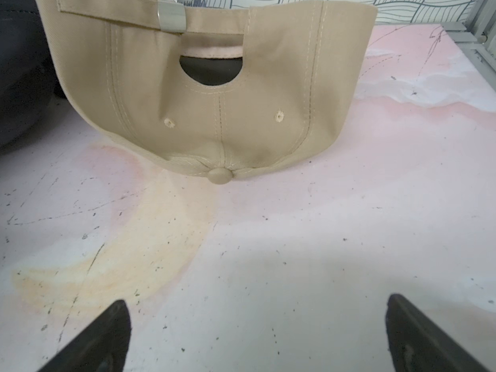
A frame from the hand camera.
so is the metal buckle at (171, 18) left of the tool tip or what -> Yes.
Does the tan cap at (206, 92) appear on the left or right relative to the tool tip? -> left
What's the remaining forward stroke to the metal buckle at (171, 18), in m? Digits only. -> 0.158
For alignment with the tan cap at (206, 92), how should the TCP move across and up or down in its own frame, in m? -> 0.045 to the left / 0.032 up
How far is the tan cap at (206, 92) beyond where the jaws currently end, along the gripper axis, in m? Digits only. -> 0.176
